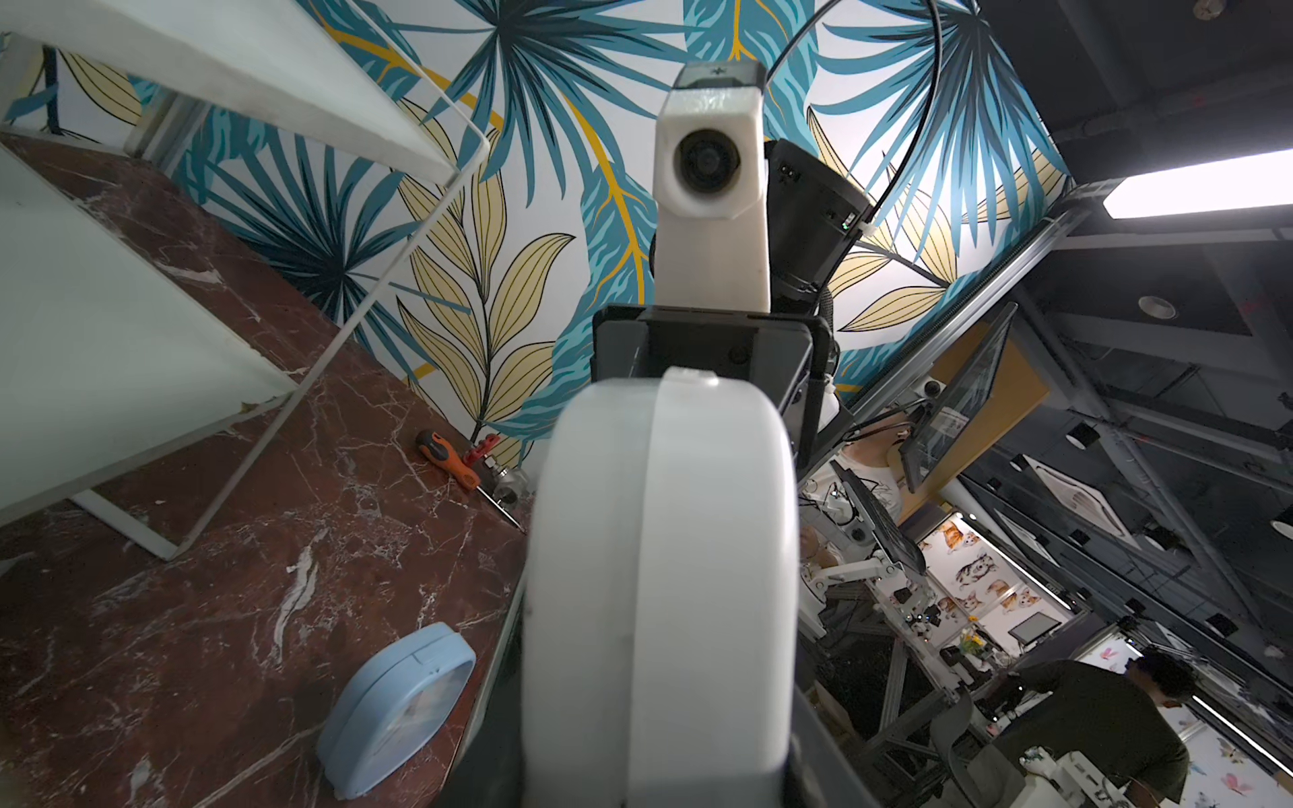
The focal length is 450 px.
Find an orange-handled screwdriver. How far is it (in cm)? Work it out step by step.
Position in the image: (433, 447)
Edges: (418, 433), (479, 485)
Size in the image = √((479 − 418)² + (485 − 433)²) = 80 px
Physical size ≈ 10.4 cm
Depth = focal length × physical size ÷ size in the image = 450 × 10.4 ÷ 80 = 58.5 cm
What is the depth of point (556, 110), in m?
0.65
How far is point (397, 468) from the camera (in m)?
0.56
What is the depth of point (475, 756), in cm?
6.6
